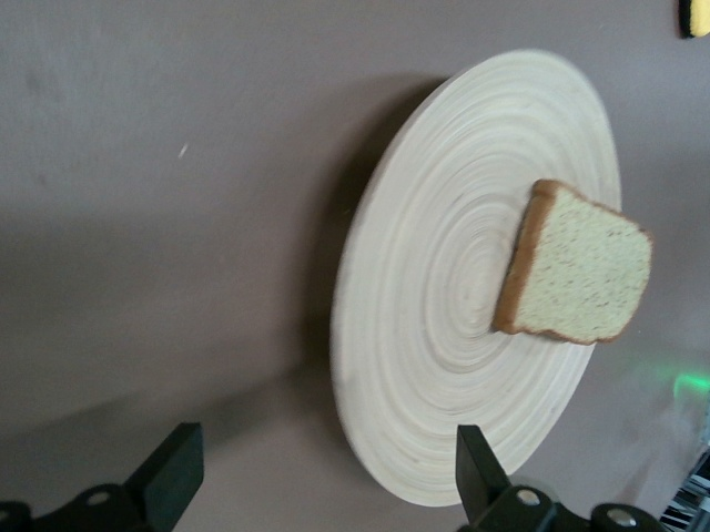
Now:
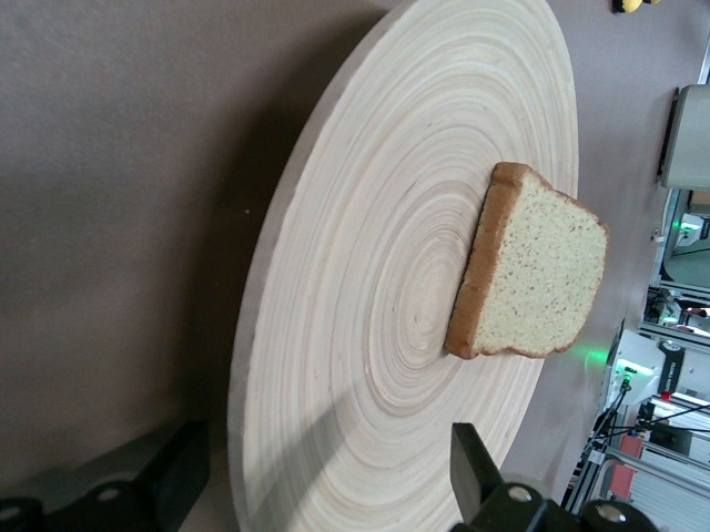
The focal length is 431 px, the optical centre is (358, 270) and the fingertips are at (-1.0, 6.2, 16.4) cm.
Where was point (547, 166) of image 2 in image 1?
[588, 182]
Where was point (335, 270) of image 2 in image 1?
[400, 250]
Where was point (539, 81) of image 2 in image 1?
[570, 116]
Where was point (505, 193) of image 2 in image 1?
[542, 203]
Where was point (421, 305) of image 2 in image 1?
[470, 287]
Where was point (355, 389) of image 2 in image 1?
[416, 338]
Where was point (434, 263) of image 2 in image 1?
[481, 255]
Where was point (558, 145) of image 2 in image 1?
[598, 165]
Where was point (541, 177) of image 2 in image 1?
[576, 191]
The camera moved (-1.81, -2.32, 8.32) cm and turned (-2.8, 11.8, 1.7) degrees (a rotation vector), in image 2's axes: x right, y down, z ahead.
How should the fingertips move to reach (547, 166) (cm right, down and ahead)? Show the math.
Same point in image 1: (588, 182)
Lens distortion: small
With the camera's turn undone = (588, 182) rotated by (2.8, -11.8, -1.7) degrees = (483, 163)
Parallax in x = 483 - 547 = -64 px
Pixels from centre = 483 - 358 = 125 px
Depth = (focal length * move right - pixels from centre * move ahead) / parallax = (431 * (-1.81) - 125 * 8.32) / (-64) = (-780.11 - 1040) / (-64) = -1820.11 / (-64) = 28.4 cm
Right of the camera: about 12.6 cm
Down from the camera: about -6.9 cm
Offset = (right, down, depth) - fingertips = (12.6, -6.9, 28.4) - (-1.0, 6.2, 16.4) = (13.6, -13.1, 12.0) cm
Between the fingers? no
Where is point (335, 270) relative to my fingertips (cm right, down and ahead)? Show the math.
Same point in image 1: (400, 250)
Lens distortion: small
With the camera's turn undone = (400, 250) rotated by (2.8, -11.8, -1.7) degrees = (310, 229)
Parallax in y = 229 - 270 = -41 px
Pixels from centre = 229 - 270 = -41 px
Depth = (focal length * move down - pixels from centre * move ahead) / parallax = (431 * (-2.32) - (-41) * 8.32) / (-41) = (-999.92 - (-341.12)) / (-41) = -658.8 / (-41) = 16.1 cm
Right of the camera = (x - centre x) * depth / focal length = (335 - 358) * 16.1 / 431 = -0.9 cm
Down from the camera = (y - centre y) * depth / focal length = (270 - 270) * 16.1 / 431 = 0.0 cm
Offset = (right, down, depth) - fingertips = (-0.9, 0.0, 16.1) - (-1.0, 6.2, 16.4) = (0.1, -6.2, -0.3) cm
Between the fingers? no
